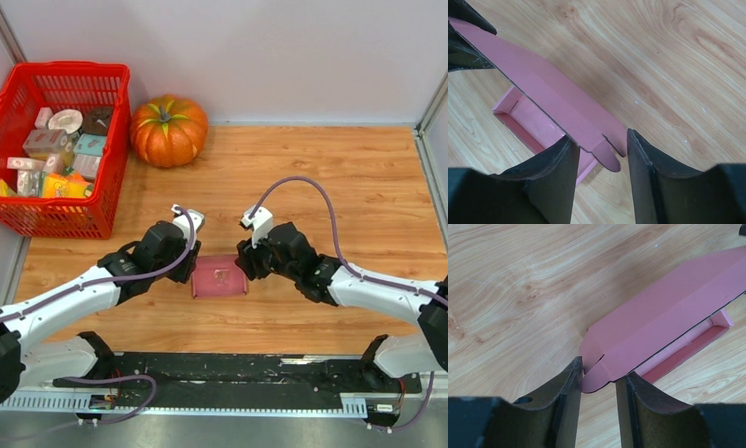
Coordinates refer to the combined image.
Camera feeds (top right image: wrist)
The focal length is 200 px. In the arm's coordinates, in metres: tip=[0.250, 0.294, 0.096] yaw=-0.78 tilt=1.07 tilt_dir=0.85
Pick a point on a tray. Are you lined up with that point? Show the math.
Tray: pixel (527, 117)
Where the gripper would land, going straight down: (595, 134)
Offset right in the picture ≈ -0.097 m
Offset up in the picture ≈ 0.028 m
Picture right, in the arm's axes = (cos(yaw), sin(yaw)) = (cos(-0.78), sin(-0.78)) = (0.711, -0.703)
Picture up, in the arm's axes = (-sin(yaw), cos(yaw)) = (0.703, 0.711)
Move = offset right · picture right + offset up · picture up = -0.097 · (0.711, -0.703) + 0.028 · (0.703, 0.711) = (-0.049, 0.088) m
Target = tip + move = (0.250, 0.294) + (-0.049, 0.088) = (0.201, 0.382) m
Length of the move = √((-0.049)² + 0.088²) = 0.101 m
Lined up (within 0.02 m)? 0.101 ≥ 0.02, so no
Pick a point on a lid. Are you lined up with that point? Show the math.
Lid: pixel (548, 90)
Where the gripper would land, going straight down: (595, 134)
Offset right in the picture ≈ -0.030 m
Offset up in the picture ≈ 0.029 m
Picture right, in the arm's axes = (cos(yaw), sin(yaw)) = (cos(-0.78), sin(-0.78)) = (0.711, -0.703)
Picture up, in the arm's axes = (-sin(yaw), cos(yaw)) = (0.703, 0.711)
Move = offset right · picture right + offset up · picture up = -0.030 · (0.711, -0.703) + 0.029 · (0.703, 0.711) = (-0.001, 0.042) m
Target = tip + move = (0.250, 0.294) + (-0.001, 0.042) = (0.249, 0.336) m
Length of the move = √((-0.001)² + 0.042²) = 0.042 m
Lined up (within 0.02 m)? 0.042 ≥ 0.02, so no
